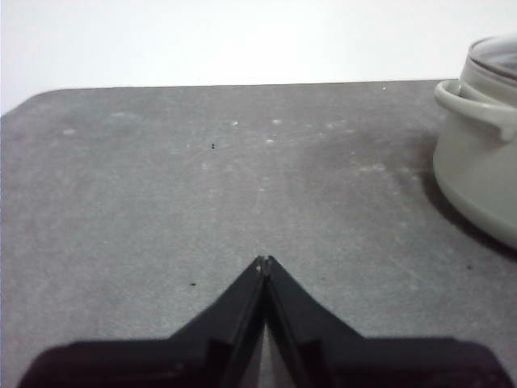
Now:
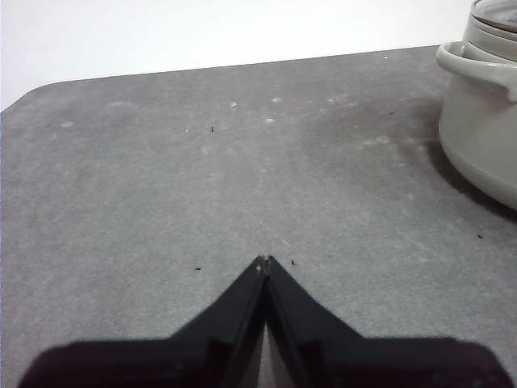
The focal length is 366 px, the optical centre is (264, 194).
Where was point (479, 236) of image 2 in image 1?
[468, 267]
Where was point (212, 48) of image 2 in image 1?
[217, 67]
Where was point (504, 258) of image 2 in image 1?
[492, 290]
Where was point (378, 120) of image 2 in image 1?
[375, 147]
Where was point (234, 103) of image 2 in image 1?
[235, 122]
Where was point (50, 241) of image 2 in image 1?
[46, 248]
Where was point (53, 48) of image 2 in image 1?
[60, 57]
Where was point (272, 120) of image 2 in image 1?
[272, 141]
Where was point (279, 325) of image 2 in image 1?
on the gripper
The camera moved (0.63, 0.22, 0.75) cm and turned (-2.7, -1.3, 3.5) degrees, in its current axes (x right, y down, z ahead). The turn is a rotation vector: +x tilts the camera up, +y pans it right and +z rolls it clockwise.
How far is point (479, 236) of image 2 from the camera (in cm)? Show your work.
Same point in image 1: (468, 267)
Lens distortion: small
Without the rotation = (468, 267) rotated by (2.7, 1.3, -3.5) degrees = (481, 237)
Disparity in x = 481 − 479 = 2 px, too small to triangulate
Estimated depth ≈ 29.0 cm
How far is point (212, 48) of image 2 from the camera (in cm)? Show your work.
Same point in image 1: (217, 67)
Lens distortion: small
Without the rotation = (217, 67) rotated by (2.7, 1.3, -3.5) degrees = (216, 51)
Disparity in x = 216 − 212 = 4 px, too small to triangulate
Estimated depth ≈ 70.0 cm
